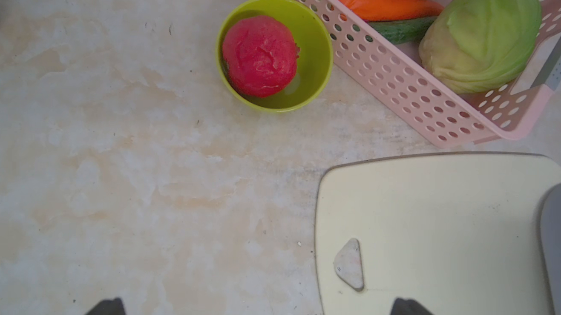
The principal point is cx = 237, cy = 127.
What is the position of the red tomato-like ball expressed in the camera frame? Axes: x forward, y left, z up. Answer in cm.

(24.6, -1.1, 7.4)

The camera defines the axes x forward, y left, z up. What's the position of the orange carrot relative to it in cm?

(30.2, -13.3, 13.9)

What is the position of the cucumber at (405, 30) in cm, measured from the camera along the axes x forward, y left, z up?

(30.8, -16.9, 11.5)

